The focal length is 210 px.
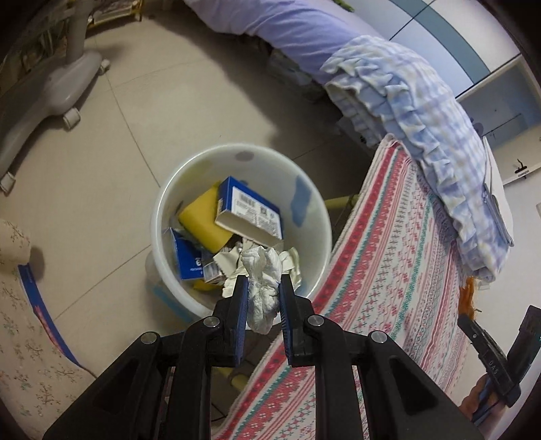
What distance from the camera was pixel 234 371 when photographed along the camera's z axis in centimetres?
30.1

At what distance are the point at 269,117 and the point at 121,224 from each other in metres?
0.572

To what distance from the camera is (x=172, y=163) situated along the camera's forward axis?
0.485 m

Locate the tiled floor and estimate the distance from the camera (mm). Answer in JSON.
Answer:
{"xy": [101, 169], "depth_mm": 402}

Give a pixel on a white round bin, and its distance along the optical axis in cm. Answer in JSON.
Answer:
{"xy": [306, 216], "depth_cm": 25.0}

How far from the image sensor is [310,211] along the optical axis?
9.54 inches

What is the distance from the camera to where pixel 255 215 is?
0.239 meters

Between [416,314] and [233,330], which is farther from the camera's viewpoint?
[416,314]

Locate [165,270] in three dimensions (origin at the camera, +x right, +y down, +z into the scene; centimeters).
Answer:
(-8.1, 3.4, 15.4)

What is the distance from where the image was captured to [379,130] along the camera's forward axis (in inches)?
15.44

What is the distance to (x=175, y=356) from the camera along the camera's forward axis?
0.063 meters

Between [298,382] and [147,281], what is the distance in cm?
38.1

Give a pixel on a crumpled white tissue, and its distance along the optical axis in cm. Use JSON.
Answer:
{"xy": [262, 281], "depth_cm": 13.0}

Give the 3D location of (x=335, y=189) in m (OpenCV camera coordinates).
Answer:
(0.246, -0.136, 0.687)

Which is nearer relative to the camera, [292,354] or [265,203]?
[292,354]

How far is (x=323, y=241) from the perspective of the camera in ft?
0.743

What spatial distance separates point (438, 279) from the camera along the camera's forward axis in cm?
31.2

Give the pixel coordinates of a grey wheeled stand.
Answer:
[50,91]

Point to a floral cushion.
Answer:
(24, 338)

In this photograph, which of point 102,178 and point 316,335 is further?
point 102,178

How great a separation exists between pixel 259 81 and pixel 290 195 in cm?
69.6

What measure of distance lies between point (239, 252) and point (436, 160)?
42.3 cm
